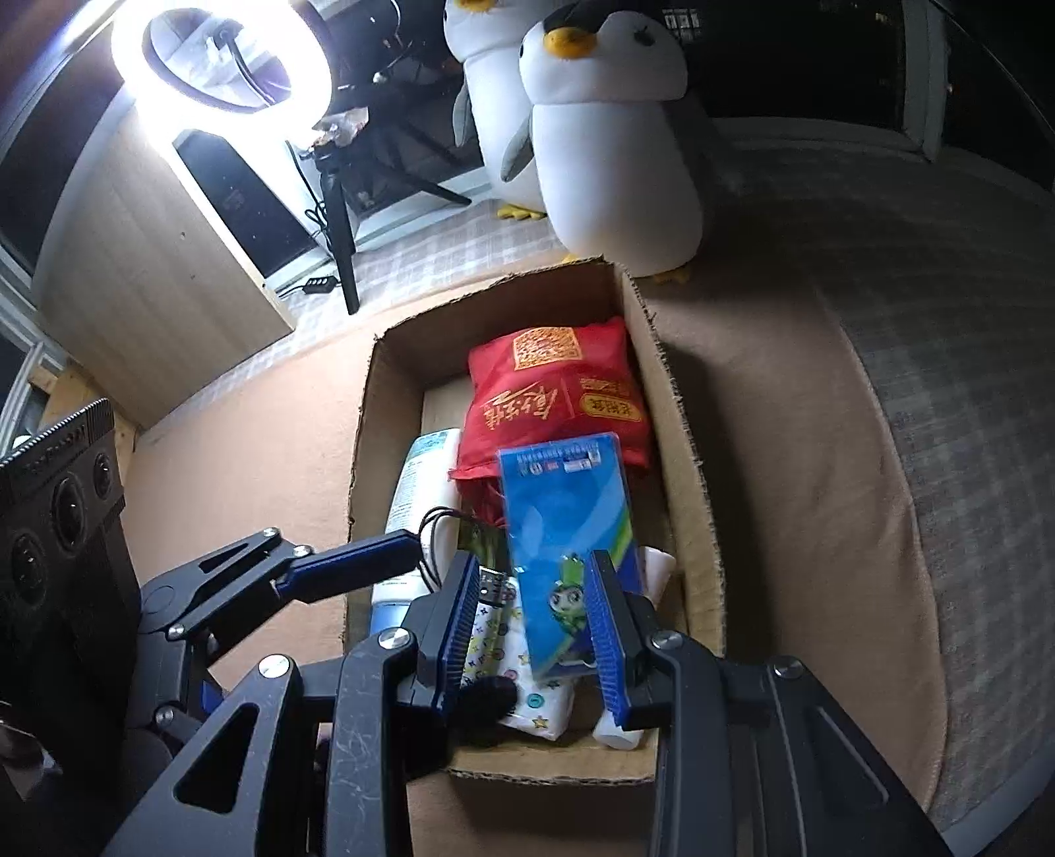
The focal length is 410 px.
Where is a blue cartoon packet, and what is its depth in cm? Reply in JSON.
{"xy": [566, 520], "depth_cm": 17.7}
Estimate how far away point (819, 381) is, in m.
0.208
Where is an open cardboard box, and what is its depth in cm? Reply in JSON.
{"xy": [370, 422], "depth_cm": 23.6}
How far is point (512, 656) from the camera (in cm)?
17.3
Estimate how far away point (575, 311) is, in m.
0.250
